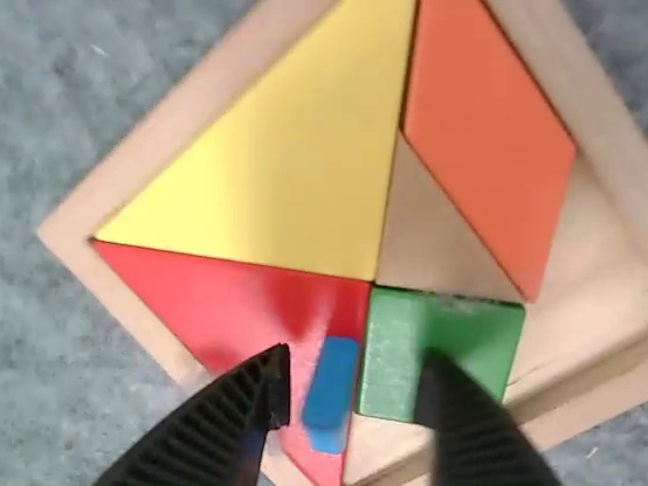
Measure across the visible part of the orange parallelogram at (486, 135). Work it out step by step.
True size ≈ 5.1 cm
Edge pixels: (415, 27), (552, 236)
Size in pixels = √((552 - 415)² + (236 - 27)²) = 250 px
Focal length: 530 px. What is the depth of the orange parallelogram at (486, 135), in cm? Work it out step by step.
Depth = focal length · true size / size in pixels = 530 · 5.1 / 250 = 10.8 cm
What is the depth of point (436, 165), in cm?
11.1
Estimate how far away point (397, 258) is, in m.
0.12
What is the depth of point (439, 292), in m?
0.12
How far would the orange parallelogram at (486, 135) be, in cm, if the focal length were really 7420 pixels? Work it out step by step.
Depth = focal length · true size / size in pixels = 7420 · 5.1 / 250 = 151.4 cm
